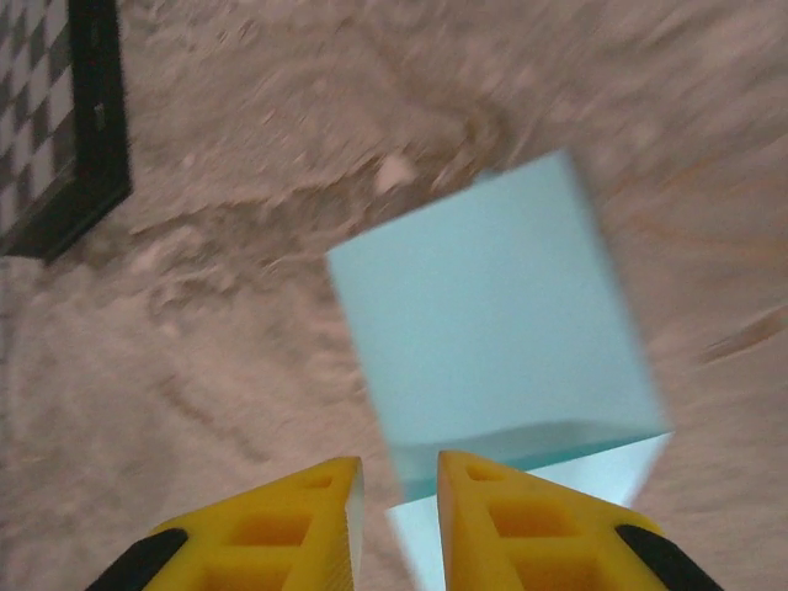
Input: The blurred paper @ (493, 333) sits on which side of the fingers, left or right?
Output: right
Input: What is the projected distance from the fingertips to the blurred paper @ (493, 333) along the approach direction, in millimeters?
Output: 82mm
